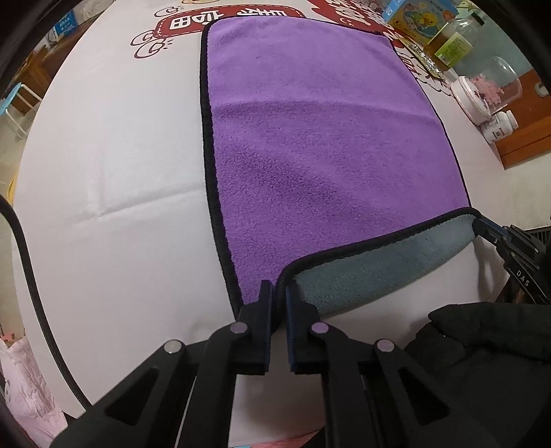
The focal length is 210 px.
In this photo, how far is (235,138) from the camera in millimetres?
136

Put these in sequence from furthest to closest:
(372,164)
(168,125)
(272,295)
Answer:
(372,164)
(168,125)
(272,295)

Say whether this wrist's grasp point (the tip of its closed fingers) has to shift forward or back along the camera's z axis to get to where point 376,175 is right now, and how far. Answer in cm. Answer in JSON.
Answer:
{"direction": "forward", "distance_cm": 2.4}

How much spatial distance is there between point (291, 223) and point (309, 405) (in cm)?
14.7

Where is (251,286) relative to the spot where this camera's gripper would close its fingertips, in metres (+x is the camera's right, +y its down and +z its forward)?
(-0.014, -0.002, -0.004)

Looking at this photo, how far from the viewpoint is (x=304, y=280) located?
121mm

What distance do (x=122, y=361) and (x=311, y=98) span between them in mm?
263

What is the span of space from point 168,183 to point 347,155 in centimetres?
13.5

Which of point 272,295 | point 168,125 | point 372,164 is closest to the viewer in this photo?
point 272,295

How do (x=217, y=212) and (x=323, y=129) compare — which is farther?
(x=323, y=129)

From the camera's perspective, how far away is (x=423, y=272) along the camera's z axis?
149mm

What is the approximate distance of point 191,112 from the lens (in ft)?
0.452

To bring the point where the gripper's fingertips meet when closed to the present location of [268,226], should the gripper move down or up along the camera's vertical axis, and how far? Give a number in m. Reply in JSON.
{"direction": "up", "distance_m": 0.039}

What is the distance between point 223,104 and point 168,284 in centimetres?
13.7

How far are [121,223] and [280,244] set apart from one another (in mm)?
113

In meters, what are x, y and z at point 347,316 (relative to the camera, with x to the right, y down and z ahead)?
(0.054, 0.061, 0.141)

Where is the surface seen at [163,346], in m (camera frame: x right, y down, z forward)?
(-0.039, 0.039, 0.059)

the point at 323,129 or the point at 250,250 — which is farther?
the point at 323,129

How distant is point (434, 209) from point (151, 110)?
0.273 meters

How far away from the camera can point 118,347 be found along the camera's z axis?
108 millimetres

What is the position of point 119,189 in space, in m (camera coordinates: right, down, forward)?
(-0.113, -0.033, 0.122)

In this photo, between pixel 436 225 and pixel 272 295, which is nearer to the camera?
pixel 272 295

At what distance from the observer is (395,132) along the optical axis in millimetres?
167

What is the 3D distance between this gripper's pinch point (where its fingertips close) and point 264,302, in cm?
3.8

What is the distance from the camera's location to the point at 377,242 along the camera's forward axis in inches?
5.43

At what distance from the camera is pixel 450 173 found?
18.1 centimetres

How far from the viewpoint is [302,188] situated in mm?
141
